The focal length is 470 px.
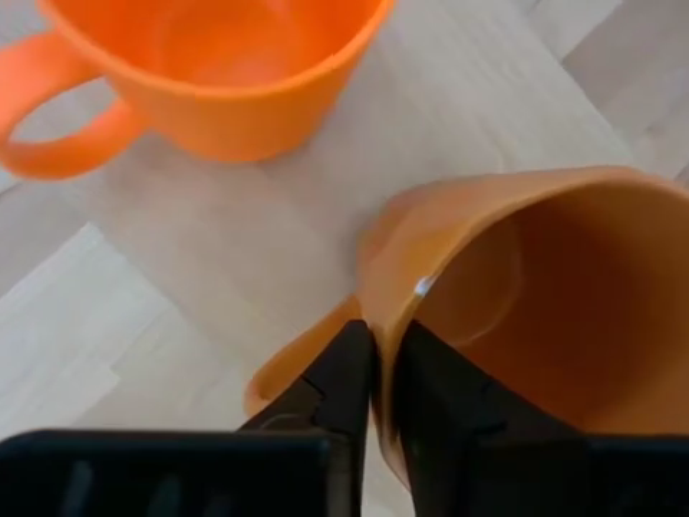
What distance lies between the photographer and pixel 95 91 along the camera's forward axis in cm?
17.8

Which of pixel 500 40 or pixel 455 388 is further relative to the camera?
pixel 500 40

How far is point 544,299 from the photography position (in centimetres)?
17.7

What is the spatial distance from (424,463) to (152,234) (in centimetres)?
14.5

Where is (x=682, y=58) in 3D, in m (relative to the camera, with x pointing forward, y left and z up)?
(0.413, -0.299, 0.177)

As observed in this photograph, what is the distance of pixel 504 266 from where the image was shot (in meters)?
0.182

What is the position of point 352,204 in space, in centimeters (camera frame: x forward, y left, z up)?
(20.0, -0.3, 2.3)

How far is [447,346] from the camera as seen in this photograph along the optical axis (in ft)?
0.290

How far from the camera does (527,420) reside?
0.199ft

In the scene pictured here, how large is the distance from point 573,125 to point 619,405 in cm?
14.2

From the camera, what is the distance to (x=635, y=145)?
0.402 meters

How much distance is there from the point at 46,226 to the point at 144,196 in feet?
0.557

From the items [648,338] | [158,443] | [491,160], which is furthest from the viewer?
[491,160]

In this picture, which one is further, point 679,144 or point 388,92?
point 679,144

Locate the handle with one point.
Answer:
[297,366]

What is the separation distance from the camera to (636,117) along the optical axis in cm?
40.2

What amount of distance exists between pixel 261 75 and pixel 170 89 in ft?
0.356

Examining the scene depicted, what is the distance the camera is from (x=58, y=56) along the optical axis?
104 mm
